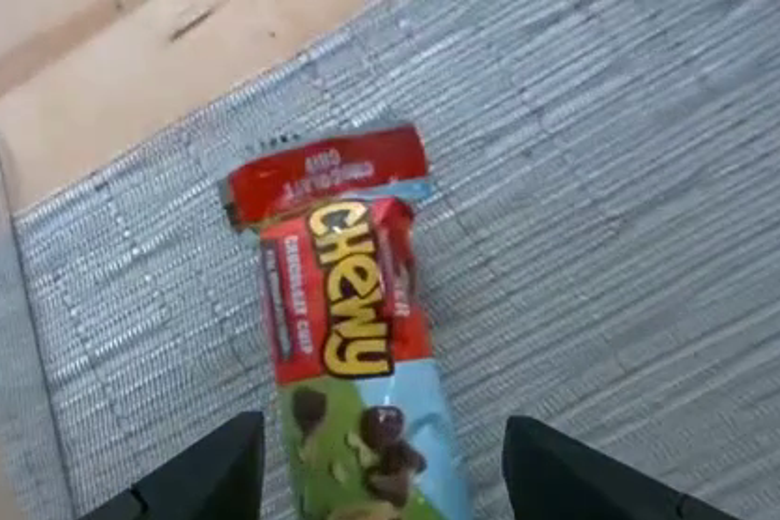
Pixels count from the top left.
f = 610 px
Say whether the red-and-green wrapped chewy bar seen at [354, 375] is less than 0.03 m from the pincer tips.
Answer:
yes
